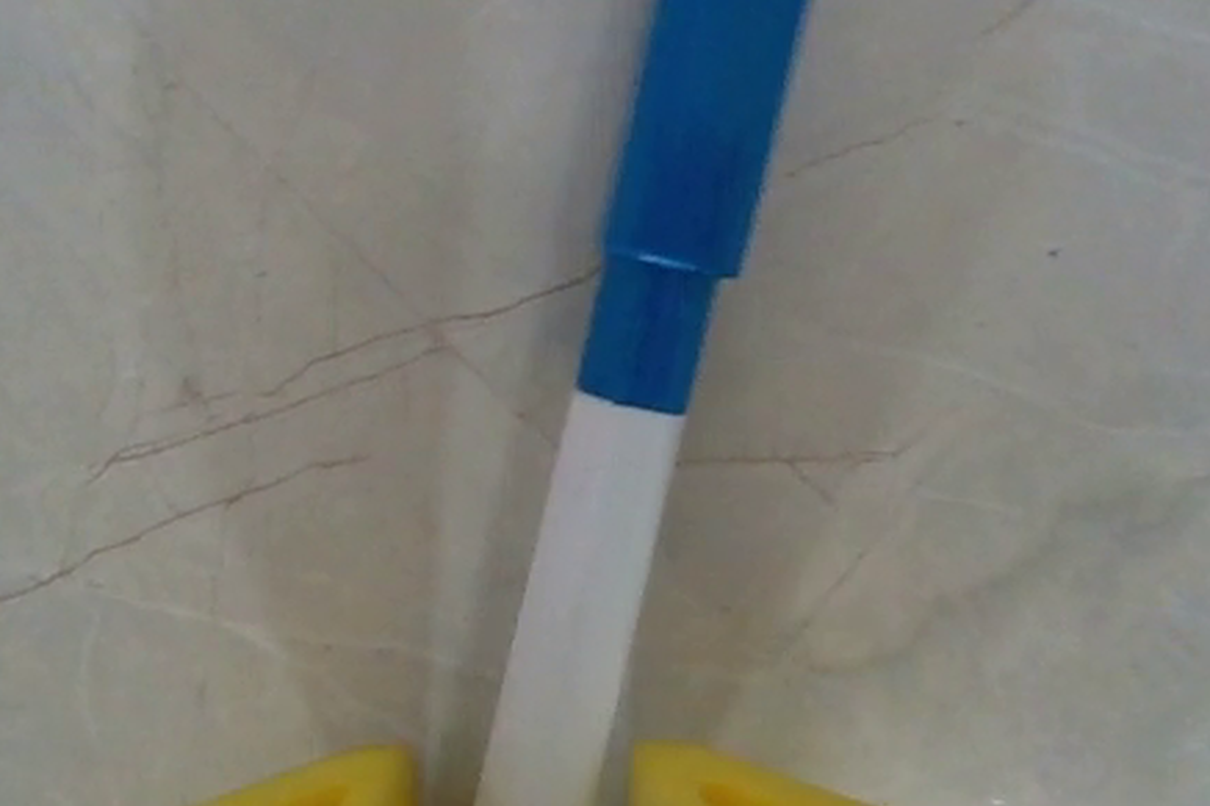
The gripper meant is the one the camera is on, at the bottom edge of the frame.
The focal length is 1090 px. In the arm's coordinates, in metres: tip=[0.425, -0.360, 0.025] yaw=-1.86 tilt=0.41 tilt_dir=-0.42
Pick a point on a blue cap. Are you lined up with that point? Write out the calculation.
Blue cap: pixel (710, 109)
Spot straight below the gripper: (522, 800)
Gap right in the image ≈ 0.013 m
Gap up in the image ≈ 0.056 m
Image right, in the arm's axes = (cos(yaw), sin(yaw)) = (cos(-1.86), sin(-1.86)) = (-0.285, -0.958)
Image up, in the arm's axes = (-sin(yaw), cos(yaw)) = (0.958, -0.285)
Move = gap right * image right + gap up * image up = 0.013 * (-0.285, -0.958) + 0.056 * (0.958, -0.285) = (0.050, -0.028) m
Goal = tip + move = (0.425, -0.360) + (0.050, -0.028) = (0.475, -0.388) m
Distance to move = sqrt(0.050^2 + (-0.028)^2) = 0.057 m
Lined up (within 0.02 m)? 0.057 >= 0.02, so no
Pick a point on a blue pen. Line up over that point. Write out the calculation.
Blue pen: pixel (563, 638)
Spot straight below the gripper: (522, 800)
Gap right in the image ≈ 0.003 m
Gap up in the image ≈ 0.015 m
Image right, in the arm's axes = (cos(yaw), sin(yaw)) = (cos(-1.86), sin(-1.86)) = (-0.285, -0.958)
Image up, in the arm's axes = (-sin(yaw), cos(yaw)) = (0.958, -0.285)
Move = gap right * image right + gap up * image up = 0.003 * (-0.285, -0.958) + 0.015 * (0.958, -0.285) = (0.014, -0.007) m
Goal = tip + move = (0.425, -0.360) + (0.014, -0.007) = (0.439, -0.367) m
Distance to move = sqrt(0.014^2 + (-0.007)^2) = 0.016 m
Lined up already (within 0.02 m)? 0.016 < 0.02, so yes
